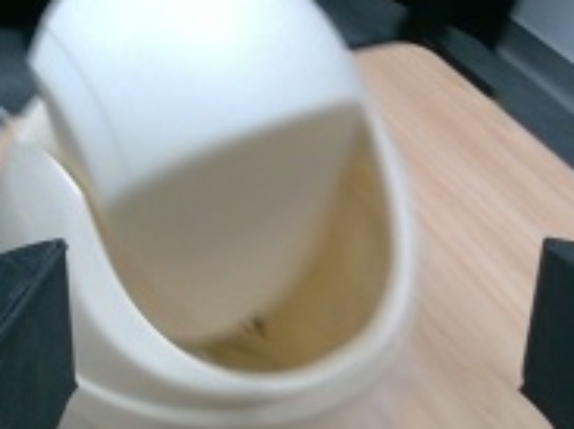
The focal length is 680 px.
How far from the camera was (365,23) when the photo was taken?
5.971 feet

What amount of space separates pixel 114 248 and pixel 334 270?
0.278 ft

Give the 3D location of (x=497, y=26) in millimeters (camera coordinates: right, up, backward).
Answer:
(487, 439, -1639)

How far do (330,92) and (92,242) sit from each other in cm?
7.5

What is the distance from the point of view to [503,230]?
450 mm

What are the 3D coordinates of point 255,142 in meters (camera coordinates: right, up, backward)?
(-0.008, 0.018, -0.173)

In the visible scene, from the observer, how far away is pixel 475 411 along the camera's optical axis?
0.347 metres

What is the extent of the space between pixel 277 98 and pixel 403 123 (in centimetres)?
36.3

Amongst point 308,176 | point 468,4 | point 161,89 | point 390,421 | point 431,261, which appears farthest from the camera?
point 468,4

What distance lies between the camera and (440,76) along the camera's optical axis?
1.898ft

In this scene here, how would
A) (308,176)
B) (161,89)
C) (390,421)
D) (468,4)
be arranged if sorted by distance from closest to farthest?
(161,89)
(308,176)
(390,421)
(468,4)

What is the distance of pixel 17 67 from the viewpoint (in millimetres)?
1525

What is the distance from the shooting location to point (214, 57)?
16.9 cm

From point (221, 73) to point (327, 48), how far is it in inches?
1.53

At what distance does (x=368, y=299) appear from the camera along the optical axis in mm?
220

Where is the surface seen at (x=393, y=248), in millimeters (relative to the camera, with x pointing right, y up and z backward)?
(33, -11, -215)

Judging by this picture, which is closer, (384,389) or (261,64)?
(261,64)

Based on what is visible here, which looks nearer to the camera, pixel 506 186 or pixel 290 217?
pixel 290 217

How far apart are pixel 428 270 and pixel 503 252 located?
0.183 feet

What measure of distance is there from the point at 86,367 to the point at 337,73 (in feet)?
0.343

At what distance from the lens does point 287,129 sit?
178 mm

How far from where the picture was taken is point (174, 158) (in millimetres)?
164

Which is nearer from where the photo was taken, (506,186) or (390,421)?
(390,421)
